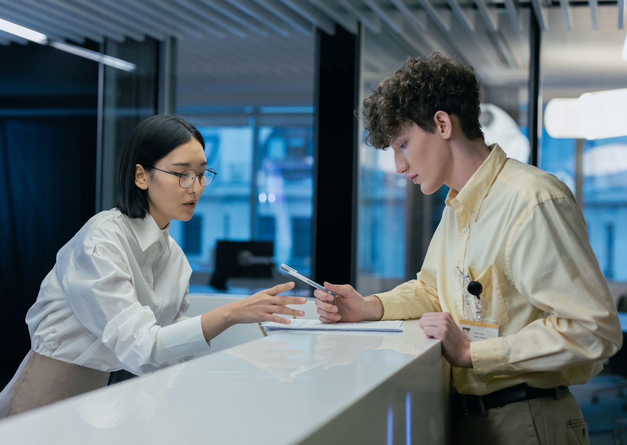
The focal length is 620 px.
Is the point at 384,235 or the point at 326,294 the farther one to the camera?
the point at 384,235

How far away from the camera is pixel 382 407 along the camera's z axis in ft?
3.56

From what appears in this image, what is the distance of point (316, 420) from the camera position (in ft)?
2.68

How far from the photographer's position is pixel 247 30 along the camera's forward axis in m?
5.42

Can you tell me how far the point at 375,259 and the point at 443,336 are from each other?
3.97m

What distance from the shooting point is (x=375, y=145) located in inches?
77.5

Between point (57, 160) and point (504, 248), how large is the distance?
5234 millimetres

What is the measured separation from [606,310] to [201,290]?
386 inches

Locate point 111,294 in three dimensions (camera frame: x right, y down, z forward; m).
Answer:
(-0.59, 0.21, 1.80)

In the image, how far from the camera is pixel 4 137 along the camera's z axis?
5781 mm

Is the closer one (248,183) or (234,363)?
(234,363)

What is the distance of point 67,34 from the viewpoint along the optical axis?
5.64 m

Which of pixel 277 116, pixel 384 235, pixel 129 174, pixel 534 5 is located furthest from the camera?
pixel 277 116

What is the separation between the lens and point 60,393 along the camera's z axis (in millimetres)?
1939

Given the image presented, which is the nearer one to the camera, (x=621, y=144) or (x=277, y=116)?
(x=621, y=144)

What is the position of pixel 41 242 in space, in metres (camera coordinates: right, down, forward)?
(-2.57, 0.19, 5.86)

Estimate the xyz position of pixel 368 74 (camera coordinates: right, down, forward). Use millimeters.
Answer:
(476, -1287, 5387)

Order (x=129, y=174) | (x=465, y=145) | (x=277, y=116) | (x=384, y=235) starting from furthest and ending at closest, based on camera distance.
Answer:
(x=277, y=116), (x=384, y=235), (x=129, y=174), (x=465, y=145)

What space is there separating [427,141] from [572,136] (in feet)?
12.2

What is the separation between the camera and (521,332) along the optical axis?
153 centimetres

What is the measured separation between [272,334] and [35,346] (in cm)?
86

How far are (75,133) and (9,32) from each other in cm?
102

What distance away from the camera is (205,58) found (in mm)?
7328
